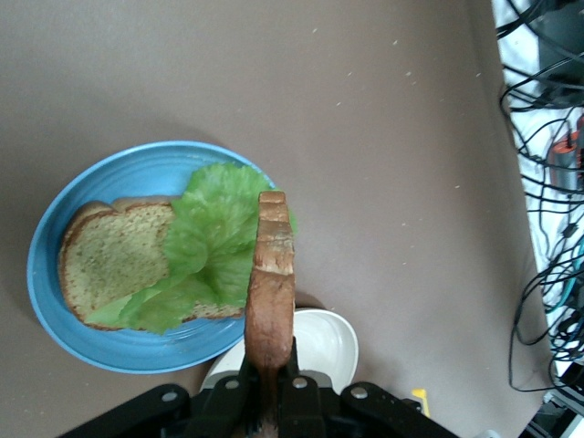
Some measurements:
Prompt: How far away does the spot at pixel (x=505, y=179) sit from the point where this was shot?
Response: 50.9 cm.

Prompt: How far away does the brown bread slice near (x=114, y=257) sit from the point where this was shot?
Response: 24.8 cm.

Prompt: How far away does the spot at pixel (x=78, y=100) sit from the point where this was shot?
Response: 23.4 cm.

Prompt: How far away does the ruffled green lettuce leaf near (x=214, y=239) sit from the point where this was shot?
Response: 26.1 cm.

Prompt: How far away does the spot at pixel (x=160, y=420) sit from the point where this was shot?
Response: 10.2 cm.

